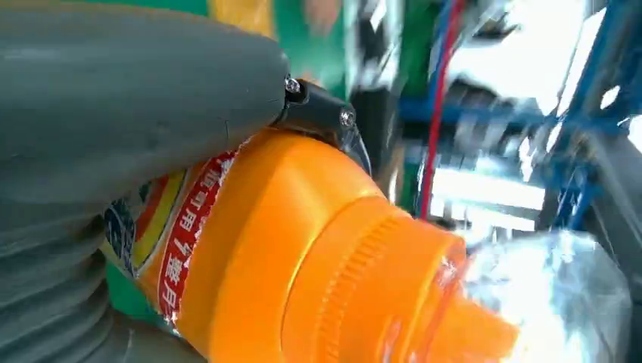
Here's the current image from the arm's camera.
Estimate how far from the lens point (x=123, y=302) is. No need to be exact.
approx. 32 centimetres

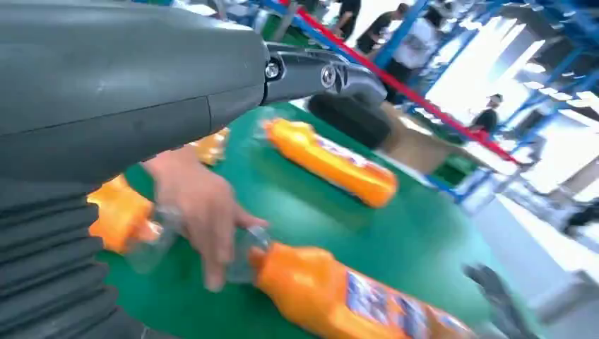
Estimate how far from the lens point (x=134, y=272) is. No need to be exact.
approx. 25 centimetres

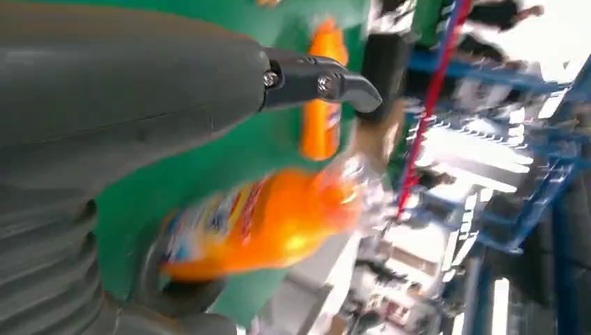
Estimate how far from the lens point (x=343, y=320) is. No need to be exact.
approx. 175 centimetres

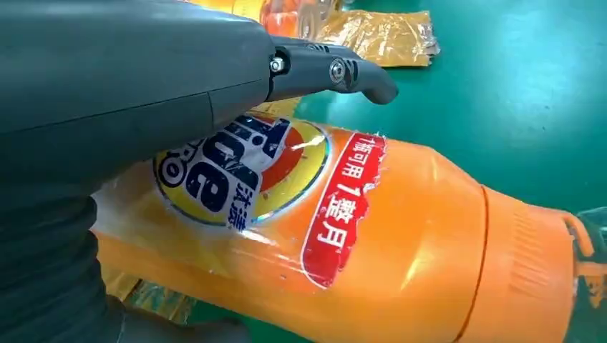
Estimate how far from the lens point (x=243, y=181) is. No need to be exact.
approx. 10 centimetres

